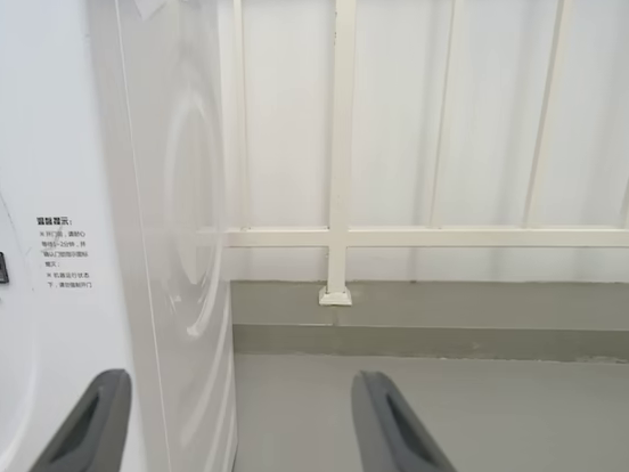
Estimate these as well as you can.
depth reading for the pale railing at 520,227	46.8 in
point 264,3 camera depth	42.6 in
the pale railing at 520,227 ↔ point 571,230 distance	3.6 in
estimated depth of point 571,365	44.9 in
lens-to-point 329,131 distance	45.4 in
